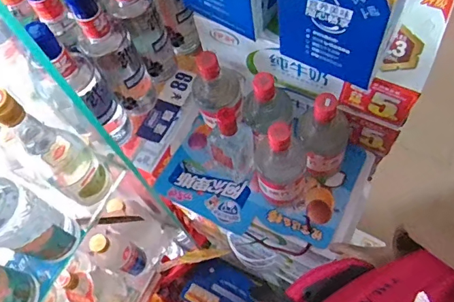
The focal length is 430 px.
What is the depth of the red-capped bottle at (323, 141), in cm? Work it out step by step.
Endpoints: (315, 97), (337, 172)
Real size ≈ 12.0 cm
Size in pixels = √((337 − 315)² + (172 − 97)²) = 78 px
Depth = focal length × real size / size in pixels = 430 × 12.0 / 78 = 66.2 cm
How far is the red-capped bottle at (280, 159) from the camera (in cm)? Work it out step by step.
Endpoints: (280, 121), (280, 206)
Real size ≈ 12.6 cm
Size in pixels = 206 − 121 = 85 px
Depth = focal length × real size / size in pixels = 430 × 12.6 / 85 = 63.7 cm
